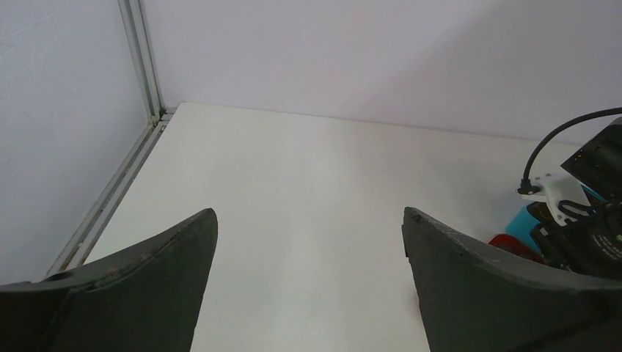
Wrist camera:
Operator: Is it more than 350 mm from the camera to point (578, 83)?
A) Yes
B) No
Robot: A) Yes
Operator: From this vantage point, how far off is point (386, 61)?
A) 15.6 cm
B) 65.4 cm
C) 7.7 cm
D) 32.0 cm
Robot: B) 65.4 cm
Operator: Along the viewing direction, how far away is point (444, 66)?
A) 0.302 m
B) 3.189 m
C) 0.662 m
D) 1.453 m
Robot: C) 0.662 m
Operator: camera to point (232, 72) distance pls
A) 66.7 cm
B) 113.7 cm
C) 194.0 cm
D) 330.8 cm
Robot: A) 66.7 cm
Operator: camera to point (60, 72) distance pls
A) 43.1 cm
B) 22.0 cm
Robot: A) 43.1 cm
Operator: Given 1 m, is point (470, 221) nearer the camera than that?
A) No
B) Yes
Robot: B) Yes
